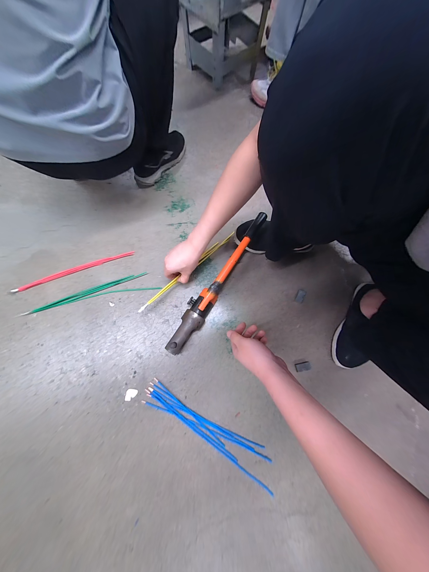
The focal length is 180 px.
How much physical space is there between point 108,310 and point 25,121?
1.494 feet

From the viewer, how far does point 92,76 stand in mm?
341

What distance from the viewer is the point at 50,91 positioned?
33.6 cm

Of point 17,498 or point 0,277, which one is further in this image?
point 0,277

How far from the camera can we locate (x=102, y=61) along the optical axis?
14.00 inches

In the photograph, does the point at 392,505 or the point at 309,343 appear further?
the point at 309,343

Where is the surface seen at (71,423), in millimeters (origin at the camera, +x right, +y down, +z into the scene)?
(-390, 375, 500)

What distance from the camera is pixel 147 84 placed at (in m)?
0.48

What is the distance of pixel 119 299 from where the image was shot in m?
0.58

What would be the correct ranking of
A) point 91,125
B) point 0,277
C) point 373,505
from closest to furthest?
point 373,505
point 91,125
point 0,277

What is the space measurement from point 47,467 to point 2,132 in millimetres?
802

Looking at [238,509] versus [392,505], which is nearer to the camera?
[392,505]

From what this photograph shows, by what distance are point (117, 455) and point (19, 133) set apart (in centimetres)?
79.2

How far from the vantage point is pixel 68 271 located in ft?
1.94

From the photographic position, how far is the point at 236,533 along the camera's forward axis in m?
0.45

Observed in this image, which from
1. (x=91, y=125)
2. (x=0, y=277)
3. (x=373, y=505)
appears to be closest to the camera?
(x=373, y=505)

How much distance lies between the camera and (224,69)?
0.81 m

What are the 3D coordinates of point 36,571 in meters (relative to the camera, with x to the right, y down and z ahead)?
(-0.414, 0.663, 0.425)

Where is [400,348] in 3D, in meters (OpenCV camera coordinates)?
(0.344, 0.115, 0.338)

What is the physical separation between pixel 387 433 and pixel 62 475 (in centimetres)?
87.9

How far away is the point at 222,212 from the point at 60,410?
686 mm

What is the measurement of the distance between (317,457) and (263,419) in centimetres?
31.5

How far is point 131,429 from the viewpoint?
0.50 m
